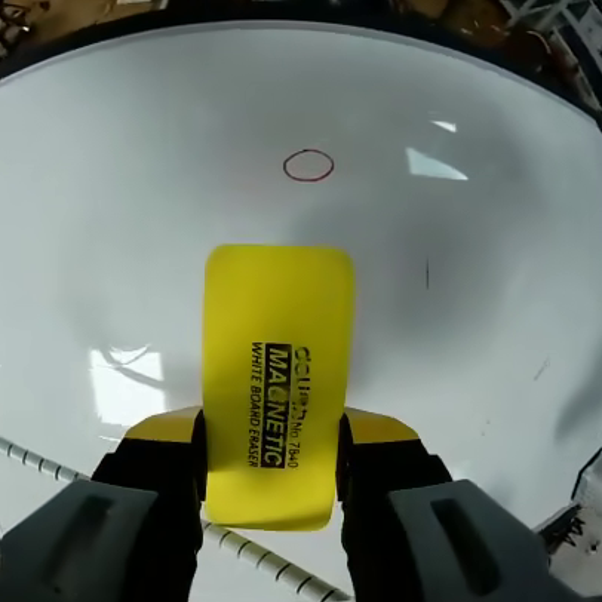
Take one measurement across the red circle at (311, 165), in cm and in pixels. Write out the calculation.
Real size ≈ 3.6 cm
Edge pixels: (283, 165), (334, 165)
Size in the image = 334 − 283 = 51 px
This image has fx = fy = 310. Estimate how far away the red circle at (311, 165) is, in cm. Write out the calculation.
Depth = focal length × real size ÷ size in the image = 310 × 3.6 ÷ 51 = 21.9 cm
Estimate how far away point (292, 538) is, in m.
0.184
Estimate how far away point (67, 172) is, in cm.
20.2
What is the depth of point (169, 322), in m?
0.196
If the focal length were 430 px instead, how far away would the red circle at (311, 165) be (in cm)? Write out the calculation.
Depth = focal length × real size ÷ size in the image = 430 × 3.6 ÷ 51 = 30.4 cm
